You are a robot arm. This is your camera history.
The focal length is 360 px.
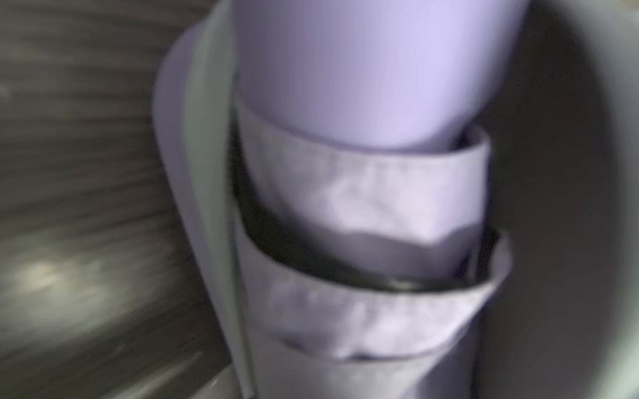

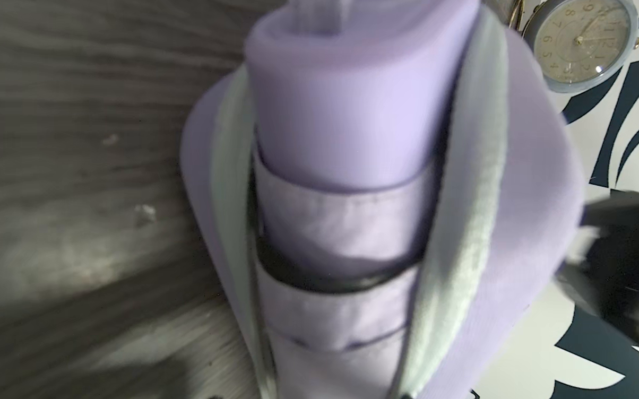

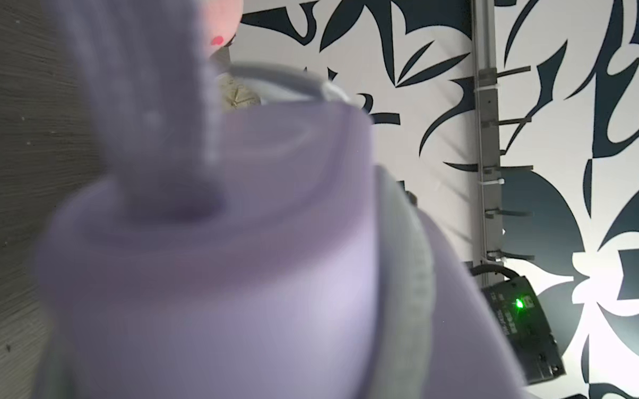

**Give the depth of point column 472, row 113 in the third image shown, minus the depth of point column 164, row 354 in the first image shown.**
60.3 centimeters

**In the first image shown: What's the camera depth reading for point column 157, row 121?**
6.2 centimeters

